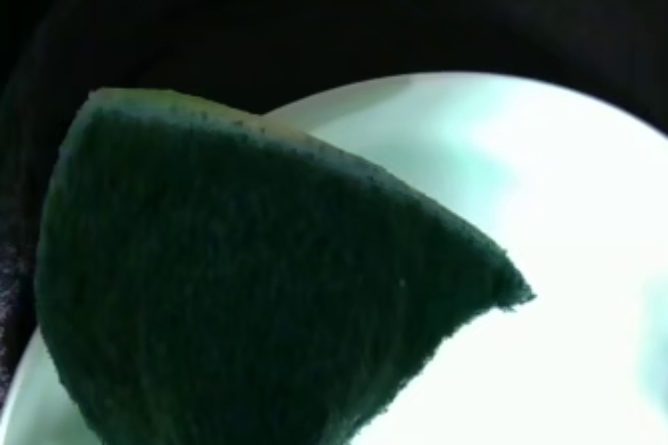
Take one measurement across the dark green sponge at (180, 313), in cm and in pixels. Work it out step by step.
Physical span ~ 4.9 cm
Edge pixels: (78, 405), (356, 157)
Span in pixels = sqrt((356 - 78)**2 + (405 - 157)**2) = 373 px
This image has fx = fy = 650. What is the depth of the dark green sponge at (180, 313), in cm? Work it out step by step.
Distance = focal length * physical span / span in pixels = 650 * 4.9 / 373 = 8.5 cm
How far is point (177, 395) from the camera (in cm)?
8.1
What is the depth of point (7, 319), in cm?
13.8
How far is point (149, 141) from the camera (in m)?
0.081
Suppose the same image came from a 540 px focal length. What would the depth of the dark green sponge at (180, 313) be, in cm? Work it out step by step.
Distance = focal length * physical span / span in pixels = 540 * 4.9 / 373 = 7.1 cm
